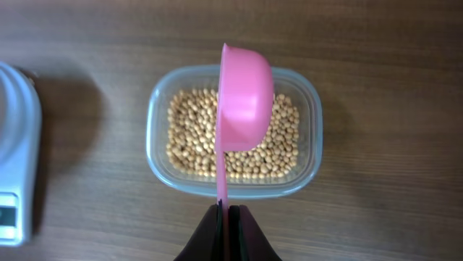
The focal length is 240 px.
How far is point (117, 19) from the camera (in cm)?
30.8
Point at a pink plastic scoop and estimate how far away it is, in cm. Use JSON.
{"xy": [247, 80], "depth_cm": 13.1}
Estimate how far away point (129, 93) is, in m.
0.296
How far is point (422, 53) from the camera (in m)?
0.285
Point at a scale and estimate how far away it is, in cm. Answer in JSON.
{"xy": [19, 104], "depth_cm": 26.8}
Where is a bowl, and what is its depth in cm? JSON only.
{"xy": [187, 78], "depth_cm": 22.1}
